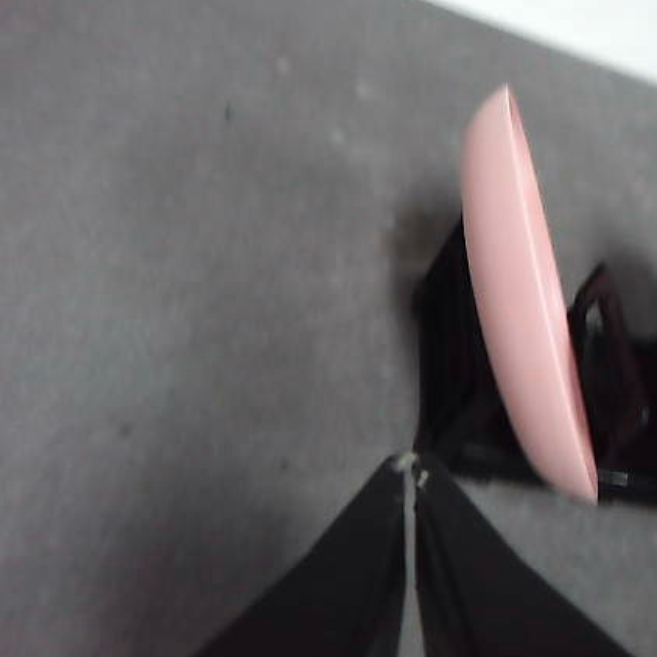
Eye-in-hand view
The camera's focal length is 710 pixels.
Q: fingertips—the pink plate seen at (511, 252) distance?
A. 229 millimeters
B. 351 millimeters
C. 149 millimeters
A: C
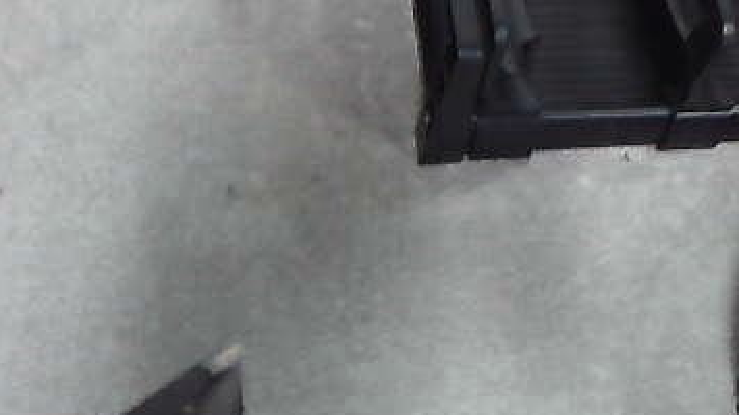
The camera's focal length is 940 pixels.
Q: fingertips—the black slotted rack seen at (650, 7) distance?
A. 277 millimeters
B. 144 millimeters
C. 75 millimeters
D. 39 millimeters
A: A
